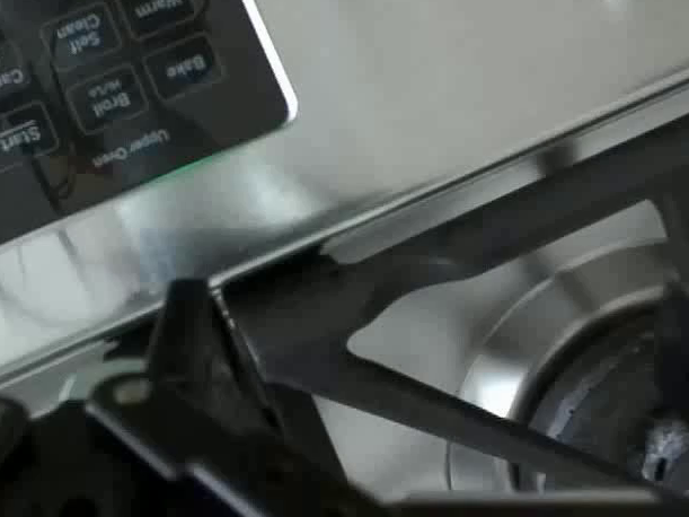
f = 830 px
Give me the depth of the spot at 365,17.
23.0 centimetres.
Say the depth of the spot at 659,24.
24.9 centimetres.
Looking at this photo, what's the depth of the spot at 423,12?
23.4 centimetres.
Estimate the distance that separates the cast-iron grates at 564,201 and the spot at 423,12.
6.6 centimetres.
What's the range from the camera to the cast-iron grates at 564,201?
23.4 centimetres.
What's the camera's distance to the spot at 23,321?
21.7 centimetres.
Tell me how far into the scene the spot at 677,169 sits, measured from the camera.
24.1 centimetres.
